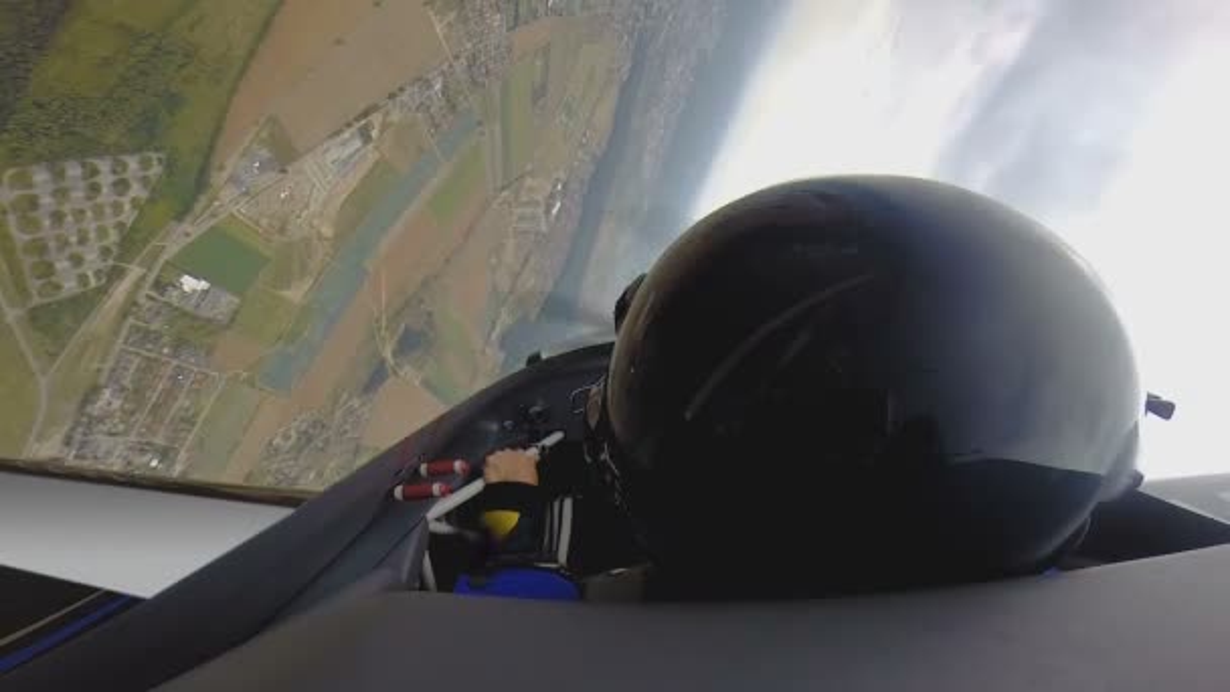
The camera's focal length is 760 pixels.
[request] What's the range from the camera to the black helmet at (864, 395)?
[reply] 35.8 cm
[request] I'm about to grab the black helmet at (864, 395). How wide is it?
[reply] 26.0 cm
